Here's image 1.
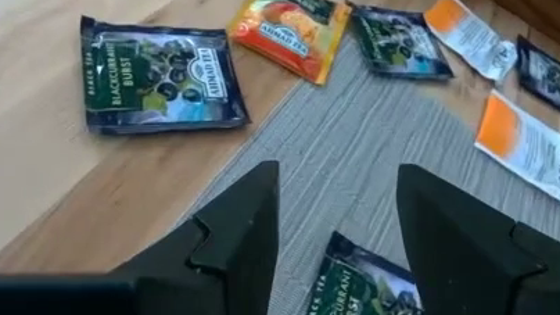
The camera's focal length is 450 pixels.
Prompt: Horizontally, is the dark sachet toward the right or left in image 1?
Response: left

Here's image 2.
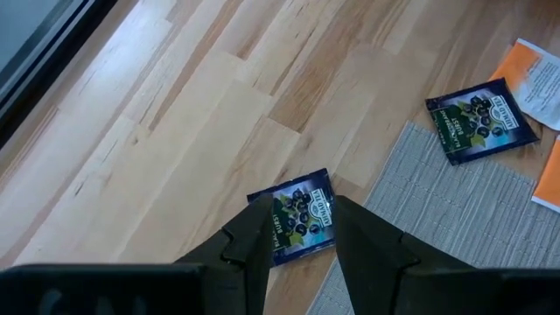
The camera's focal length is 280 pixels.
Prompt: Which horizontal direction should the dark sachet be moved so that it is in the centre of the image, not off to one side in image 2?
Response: left

